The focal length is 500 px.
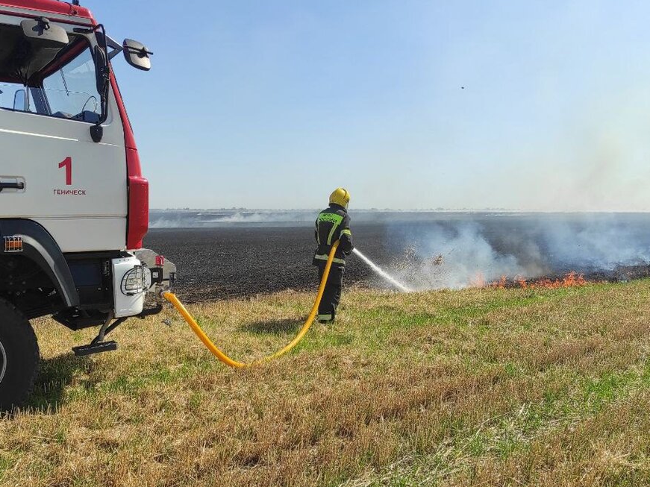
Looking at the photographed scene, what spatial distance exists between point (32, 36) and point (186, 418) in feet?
11.7

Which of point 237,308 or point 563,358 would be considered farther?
point 237,308

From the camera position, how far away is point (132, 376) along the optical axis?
557cm

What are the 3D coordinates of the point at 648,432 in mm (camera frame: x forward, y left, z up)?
(4219, -2573, -1527)

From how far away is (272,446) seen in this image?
3.84 meters

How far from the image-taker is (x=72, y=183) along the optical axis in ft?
14.5

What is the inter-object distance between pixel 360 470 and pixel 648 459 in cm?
210

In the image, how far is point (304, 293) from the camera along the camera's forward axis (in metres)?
14.3

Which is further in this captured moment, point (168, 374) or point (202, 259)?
point (202, 259)

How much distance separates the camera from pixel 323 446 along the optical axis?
3837mm

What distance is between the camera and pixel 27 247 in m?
4.06

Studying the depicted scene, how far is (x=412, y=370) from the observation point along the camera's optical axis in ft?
19.9

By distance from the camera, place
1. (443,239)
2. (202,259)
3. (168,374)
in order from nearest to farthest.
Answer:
1. (168,374)
2. (202,259)
3. (443,239)

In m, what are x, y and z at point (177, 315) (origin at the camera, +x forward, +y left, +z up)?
(9.92, 3.01, -1.47)

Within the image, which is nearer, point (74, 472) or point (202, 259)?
point (74, 472)

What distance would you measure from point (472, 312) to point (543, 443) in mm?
6096

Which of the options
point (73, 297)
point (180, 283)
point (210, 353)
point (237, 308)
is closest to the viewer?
point (73, 297)

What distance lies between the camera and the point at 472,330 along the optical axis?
8.41 m

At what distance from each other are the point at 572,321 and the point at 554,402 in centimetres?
435

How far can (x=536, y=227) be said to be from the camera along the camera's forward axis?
206ft

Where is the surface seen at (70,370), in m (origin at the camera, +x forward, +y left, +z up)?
(5.64, 3.03, -1.51)

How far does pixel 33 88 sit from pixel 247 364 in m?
3.91

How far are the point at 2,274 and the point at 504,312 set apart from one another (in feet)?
27.3
